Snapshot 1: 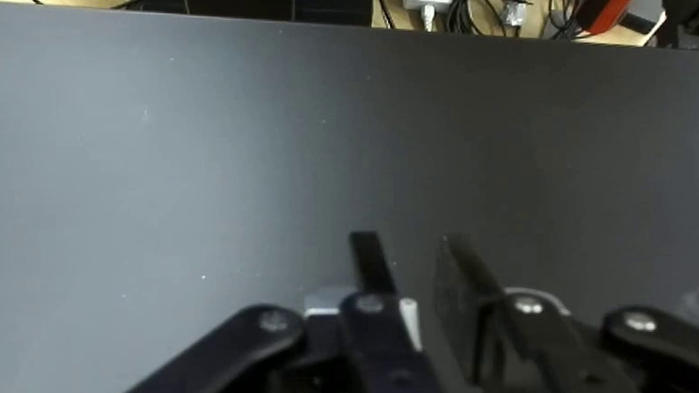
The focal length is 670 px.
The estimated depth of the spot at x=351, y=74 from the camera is 30.7 centimeters.
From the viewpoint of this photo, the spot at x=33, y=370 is 24.8 centimeters away.
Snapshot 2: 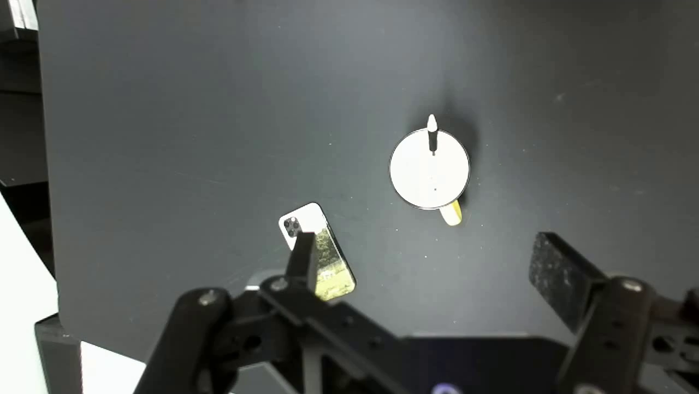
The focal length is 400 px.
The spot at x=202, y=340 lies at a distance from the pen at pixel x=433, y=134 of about 39.8 centimeters.
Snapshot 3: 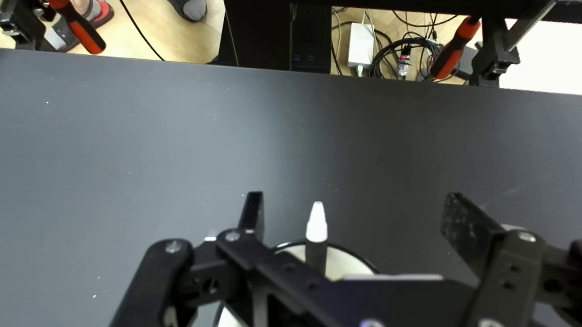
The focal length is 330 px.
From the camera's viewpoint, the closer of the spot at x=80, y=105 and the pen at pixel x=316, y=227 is the pen at pixel x=316, y=227.
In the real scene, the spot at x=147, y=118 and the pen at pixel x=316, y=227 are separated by 21.3 centimeters, point to point.
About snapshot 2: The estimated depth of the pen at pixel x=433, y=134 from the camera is 45.4 centimeters.
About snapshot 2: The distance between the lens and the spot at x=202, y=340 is 9.1 centimeters.
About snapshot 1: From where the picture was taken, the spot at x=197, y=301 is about 26.3 centimeters away.
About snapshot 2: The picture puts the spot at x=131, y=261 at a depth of 75.5 centimeters.
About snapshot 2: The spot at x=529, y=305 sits 55.2 centimeters from the camera.
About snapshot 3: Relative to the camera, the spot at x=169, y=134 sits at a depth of 29.6 centimeters.
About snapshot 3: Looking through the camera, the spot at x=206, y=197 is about 27.6 centimeters away.
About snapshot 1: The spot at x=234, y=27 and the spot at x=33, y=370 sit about 17.4 centimeters from each other.
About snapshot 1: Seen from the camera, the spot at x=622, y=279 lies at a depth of 28.2 centimeters.
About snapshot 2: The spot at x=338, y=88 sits 57.6 centimeters from the camera.
